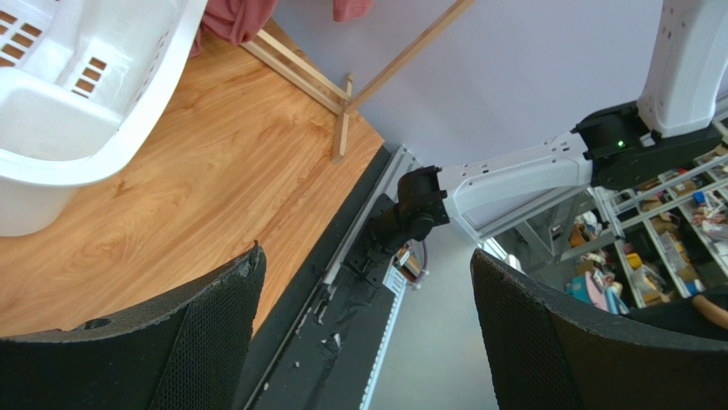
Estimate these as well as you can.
Is distance camera to the spot at pixel (561, 63) smaller than 14 in? -> No.
How much distance separates the camera from the spot at pixel (30, 114)? Use a full sentence. -> Seen from the camera, the spot at pixel (30, 114) lies at a depth of 10.7 in.
How far away from the viewer does the spot at pixel (525, 374) sit? Use a full sentence. -> The range from the camera to the spot at pixel (525, 374) is 3.8 in.
From this vantage point, how far off is the spot at pixel (654, 58)? Use a full sentence. -> The spot at pixel (654, 58) lies at roughly 15.5 in from the camera.
How far is the spot at pixel (654, 58) located from the spot at pixel (525, 374)? Use a full sentence. -> The actual distance between the spot at pixel (654, 58) and the spot at pixel (525, 374) is close to 17.6 in.
Measure the spot at pixel (30, 114) to the spot at pixel (654, 285), straight line. Use a full sentence. -> In the real scene, the spot at pixel (30, 114) and the spot at pixel (654, 285) are separated by 195.9 in, point to point.
Work out how far the spot at pixel (642, 223) is from the camera's viewpoint. Use a full sentence. -> The spot at pixel (642, 223) is at a depth of 160.5 in.
Tell me how far into the scene the spot at pixel (654, 285) sits, measured from the camera. Use a full sentence. -> The spot at pixel (654, 285) appears at a camera distance of 153.2 in.
